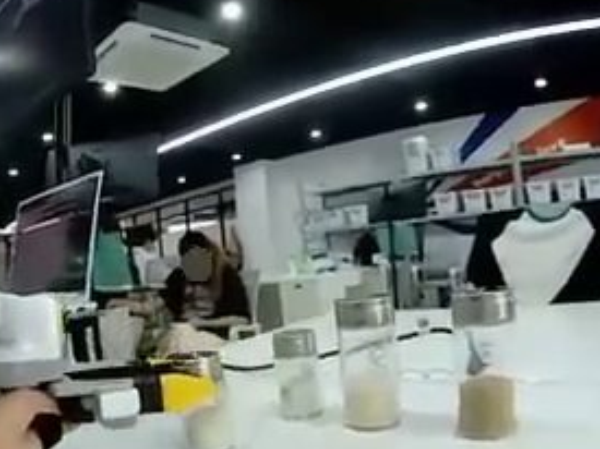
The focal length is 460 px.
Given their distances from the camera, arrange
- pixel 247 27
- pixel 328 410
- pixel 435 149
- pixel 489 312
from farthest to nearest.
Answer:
pixel 435 149 → pixel 247 27 → pixel 328 410 → pixel 489 312

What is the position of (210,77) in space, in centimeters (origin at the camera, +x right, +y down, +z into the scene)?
(-90.6, -150.7, 446.7)

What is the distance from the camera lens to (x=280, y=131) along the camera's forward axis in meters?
5.802

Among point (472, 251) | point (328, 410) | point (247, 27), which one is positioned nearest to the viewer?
point (328, 410)

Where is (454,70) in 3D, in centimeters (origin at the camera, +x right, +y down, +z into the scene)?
(168.8, -175.3, 474.7)

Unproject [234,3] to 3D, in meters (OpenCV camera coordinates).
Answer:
(-0.446, -1.500, 2.836)

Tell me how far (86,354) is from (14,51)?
0.664m

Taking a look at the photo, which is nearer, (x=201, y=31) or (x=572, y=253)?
(x=572, y=253)

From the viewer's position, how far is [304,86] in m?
4.623

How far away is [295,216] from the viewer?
5.854 metres

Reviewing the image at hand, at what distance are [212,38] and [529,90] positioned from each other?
3.686m

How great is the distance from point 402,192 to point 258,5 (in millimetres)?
1991

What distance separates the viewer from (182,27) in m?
2.973

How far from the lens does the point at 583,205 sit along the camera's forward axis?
1.044 metres

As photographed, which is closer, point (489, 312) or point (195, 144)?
point (489, 312)

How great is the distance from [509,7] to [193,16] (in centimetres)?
261.0

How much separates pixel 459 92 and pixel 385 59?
1455 mm

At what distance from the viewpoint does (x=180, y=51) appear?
314.5cm

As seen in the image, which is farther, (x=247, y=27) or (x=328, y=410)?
(x=247, y=27)

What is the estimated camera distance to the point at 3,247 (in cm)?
513.0

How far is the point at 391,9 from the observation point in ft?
11.547

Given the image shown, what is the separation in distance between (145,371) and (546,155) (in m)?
5.035

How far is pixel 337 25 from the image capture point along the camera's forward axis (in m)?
3.746
